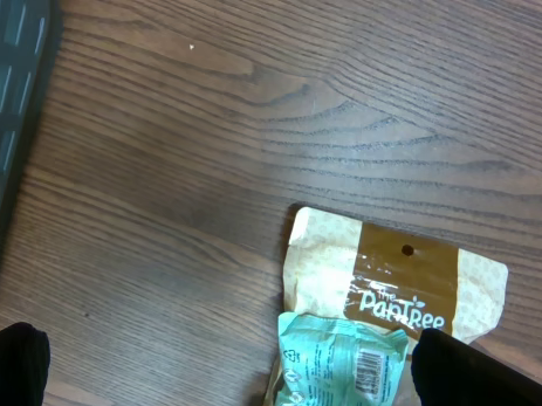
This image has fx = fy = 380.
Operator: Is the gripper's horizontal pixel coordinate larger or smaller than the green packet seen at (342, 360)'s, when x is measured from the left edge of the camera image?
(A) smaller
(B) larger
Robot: A
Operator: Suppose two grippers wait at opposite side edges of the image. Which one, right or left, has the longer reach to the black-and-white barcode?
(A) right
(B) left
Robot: B
